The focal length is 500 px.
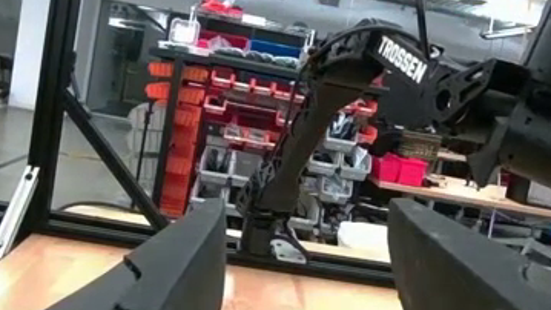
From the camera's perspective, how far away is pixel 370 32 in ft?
1.804

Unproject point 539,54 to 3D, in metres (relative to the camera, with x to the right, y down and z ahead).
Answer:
(0.180, -0.069, 0.343)

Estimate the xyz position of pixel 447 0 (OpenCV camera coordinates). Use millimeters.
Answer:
(1711, -1545, 4962)

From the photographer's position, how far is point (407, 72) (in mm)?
480

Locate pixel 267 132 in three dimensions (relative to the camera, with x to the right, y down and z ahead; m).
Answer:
(-0.042, -0.113, 2.480)

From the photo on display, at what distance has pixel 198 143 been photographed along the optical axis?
2.540 metres

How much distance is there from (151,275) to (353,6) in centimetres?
535.7

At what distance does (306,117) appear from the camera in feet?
2.242

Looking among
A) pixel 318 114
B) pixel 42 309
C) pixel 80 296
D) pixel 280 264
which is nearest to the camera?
pixel 80 296

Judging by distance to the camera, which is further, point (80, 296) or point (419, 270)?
point (419, 270)

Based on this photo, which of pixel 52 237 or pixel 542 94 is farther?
pixel 52 237

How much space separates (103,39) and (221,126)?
2.930 m

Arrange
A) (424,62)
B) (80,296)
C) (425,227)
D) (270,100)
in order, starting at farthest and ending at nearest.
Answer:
1. (270,100)
2. (424,62)
3. (425,227)
4. (80,296)

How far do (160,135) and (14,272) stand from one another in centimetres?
198.3

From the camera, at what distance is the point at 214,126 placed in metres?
2.531

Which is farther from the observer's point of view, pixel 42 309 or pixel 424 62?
pixel 42 309

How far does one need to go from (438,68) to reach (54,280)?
0.530m

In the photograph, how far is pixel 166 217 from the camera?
31.94 inches

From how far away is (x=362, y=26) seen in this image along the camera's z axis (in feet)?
1.832

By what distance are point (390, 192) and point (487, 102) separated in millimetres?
2367

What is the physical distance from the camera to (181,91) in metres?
2.566

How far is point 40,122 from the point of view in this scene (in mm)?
750

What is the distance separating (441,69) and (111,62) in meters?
4.872
